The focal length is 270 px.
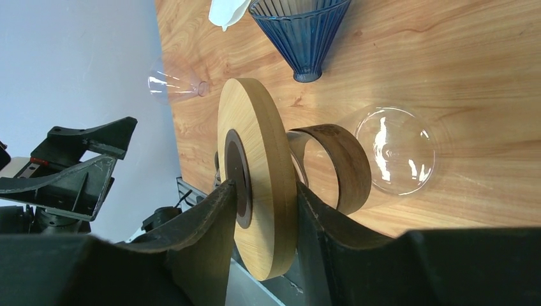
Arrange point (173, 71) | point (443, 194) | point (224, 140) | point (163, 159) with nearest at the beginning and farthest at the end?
point (224, 140), point (443, 194), point (173, 71), point (163, 159)

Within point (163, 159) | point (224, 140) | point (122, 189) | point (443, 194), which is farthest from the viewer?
point (163, 159)

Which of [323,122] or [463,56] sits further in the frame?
[323,122]

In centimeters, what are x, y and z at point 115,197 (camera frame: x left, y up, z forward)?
(45.2, -13.6, 80.8)

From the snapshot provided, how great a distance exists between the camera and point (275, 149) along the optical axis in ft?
0.398

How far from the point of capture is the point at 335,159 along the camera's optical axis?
0.569ft

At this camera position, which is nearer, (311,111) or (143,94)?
(311,111)

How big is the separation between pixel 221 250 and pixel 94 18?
34.83 inches

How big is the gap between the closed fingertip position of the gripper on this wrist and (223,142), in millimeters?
48

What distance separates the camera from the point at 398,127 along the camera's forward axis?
23.6cm

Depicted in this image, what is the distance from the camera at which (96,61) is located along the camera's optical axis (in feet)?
2.465

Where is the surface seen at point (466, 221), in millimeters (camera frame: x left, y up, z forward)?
(-150, -53, 204)

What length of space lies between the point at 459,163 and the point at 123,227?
2.896 ft

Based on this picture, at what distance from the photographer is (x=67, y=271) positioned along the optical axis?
0.102ft

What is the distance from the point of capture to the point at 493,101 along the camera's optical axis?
0.584ft

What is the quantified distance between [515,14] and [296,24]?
0.143 metres

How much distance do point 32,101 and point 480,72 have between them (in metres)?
0.899

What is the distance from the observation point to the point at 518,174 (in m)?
0.174

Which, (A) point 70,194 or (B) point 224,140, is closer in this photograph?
(B) point 224,140

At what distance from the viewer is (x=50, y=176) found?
29.8 cm

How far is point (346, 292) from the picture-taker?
5.9 centimetres

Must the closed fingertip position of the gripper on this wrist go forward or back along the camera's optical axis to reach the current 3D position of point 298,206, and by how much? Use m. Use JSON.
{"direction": "back", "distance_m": 0.027}

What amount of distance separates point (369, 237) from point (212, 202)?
0.191 ft

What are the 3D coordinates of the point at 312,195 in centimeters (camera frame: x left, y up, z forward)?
(-1.9, -1.8, 11.4)

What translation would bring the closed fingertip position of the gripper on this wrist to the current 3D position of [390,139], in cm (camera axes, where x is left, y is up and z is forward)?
(-11.6, 2.9, 9.4)

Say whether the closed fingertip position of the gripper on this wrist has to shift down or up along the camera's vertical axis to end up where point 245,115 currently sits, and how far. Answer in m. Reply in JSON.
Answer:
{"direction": "up", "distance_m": 0.037}

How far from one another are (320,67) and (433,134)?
0.126 metres
